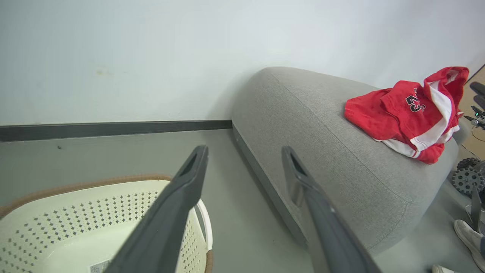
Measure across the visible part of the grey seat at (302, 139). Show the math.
Real size ≈ 52.4 cm
Edges: (238, 96), (419, 219)
Size in the image = √((419 - 238)² + (219 - 96)²) = 219 px
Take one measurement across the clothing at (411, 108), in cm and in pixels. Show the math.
Real size ≈ 18.8 cm
Edges: (403, 80), (426, 162)
Size in the image = √((426 - 403)² + (162 - 80)²) = 85 px
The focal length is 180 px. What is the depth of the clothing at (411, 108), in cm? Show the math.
Depth = focal length × real size / size in the image = 180 × 18.8 / 85 = 39.8 cm
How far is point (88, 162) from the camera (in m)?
0.46
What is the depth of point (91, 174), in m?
0.45
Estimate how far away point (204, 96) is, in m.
0.61
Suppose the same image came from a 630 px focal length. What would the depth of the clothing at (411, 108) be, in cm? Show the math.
Depth = focal length × real size / size in the image = 630 × 18.8 / 85 = 139.3 cm
